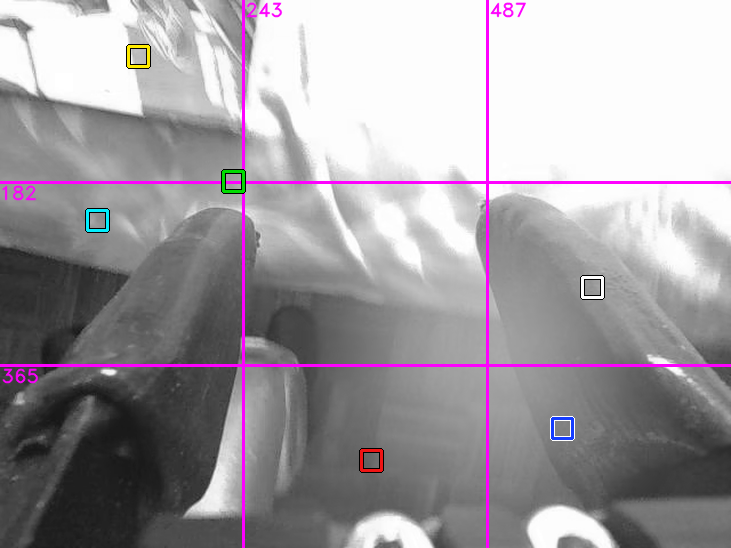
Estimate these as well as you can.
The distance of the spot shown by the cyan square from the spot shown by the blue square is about 25.6 centimetres.
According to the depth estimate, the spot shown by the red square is 79.4 centimetres from the camera.
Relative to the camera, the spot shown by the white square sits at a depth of 6.3 centimetres.
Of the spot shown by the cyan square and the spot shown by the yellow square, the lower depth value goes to the spot shown by the yellow square.
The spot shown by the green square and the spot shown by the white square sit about 19.6 centimetres from each other.
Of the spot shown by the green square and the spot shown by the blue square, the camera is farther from the spot shown by the green square.
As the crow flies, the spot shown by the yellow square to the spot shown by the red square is 74.0 centimetres.
